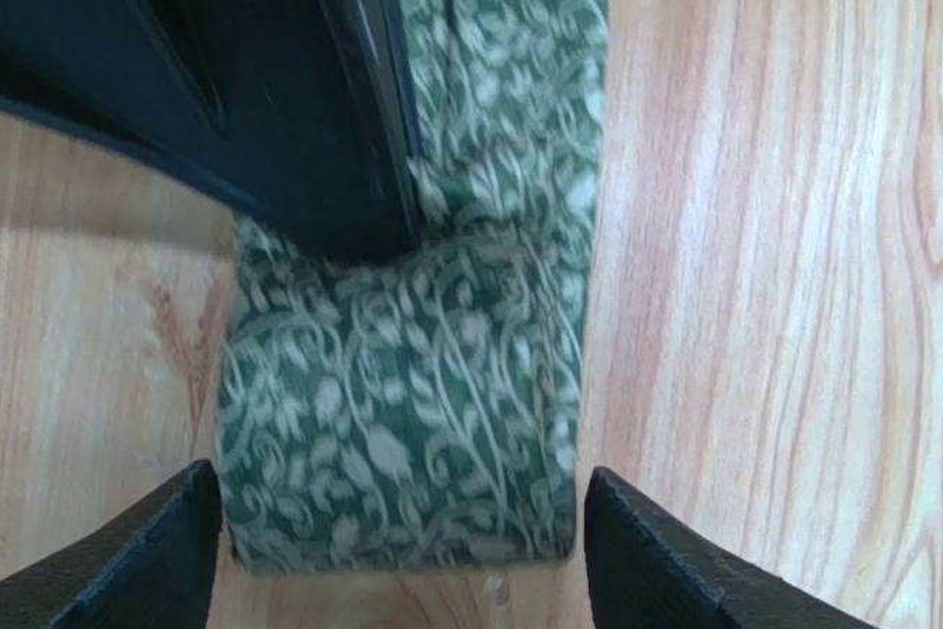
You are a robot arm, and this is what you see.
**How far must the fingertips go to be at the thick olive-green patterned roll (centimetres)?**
3.2 cm

